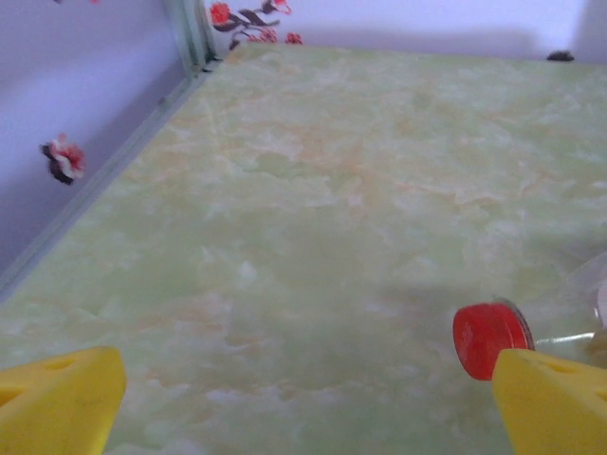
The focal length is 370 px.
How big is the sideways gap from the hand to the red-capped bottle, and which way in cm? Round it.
13 centimeters right
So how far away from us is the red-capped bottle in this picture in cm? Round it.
19 centimeters
